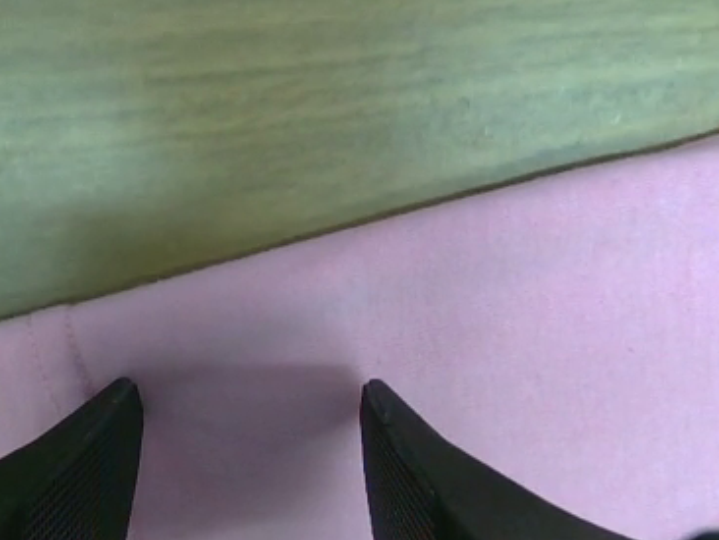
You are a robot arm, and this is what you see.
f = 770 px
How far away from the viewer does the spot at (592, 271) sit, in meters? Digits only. 0.161
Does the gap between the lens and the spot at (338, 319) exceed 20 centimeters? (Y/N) N
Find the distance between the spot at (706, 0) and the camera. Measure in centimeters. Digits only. 15.7
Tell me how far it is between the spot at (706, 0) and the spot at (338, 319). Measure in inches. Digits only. 3.7
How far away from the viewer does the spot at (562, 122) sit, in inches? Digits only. 6.1
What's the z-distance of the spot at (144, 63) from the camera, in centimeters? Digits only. 13.8
